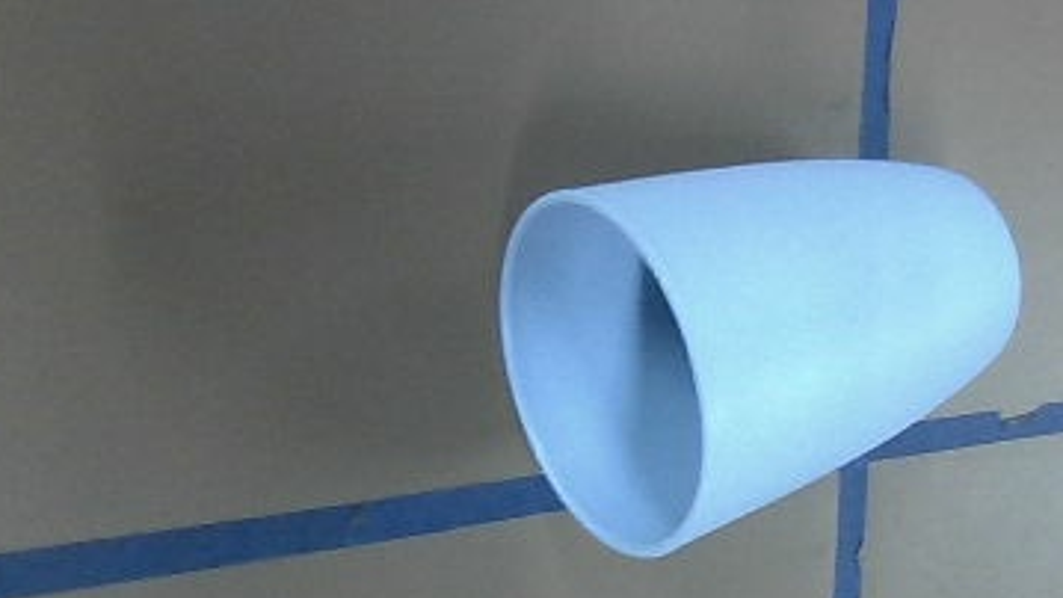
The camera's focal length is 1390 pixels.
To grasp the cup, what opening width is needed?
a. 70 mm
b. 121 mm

a

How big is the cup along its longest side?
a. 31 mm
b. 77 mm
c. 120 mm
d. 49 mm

c

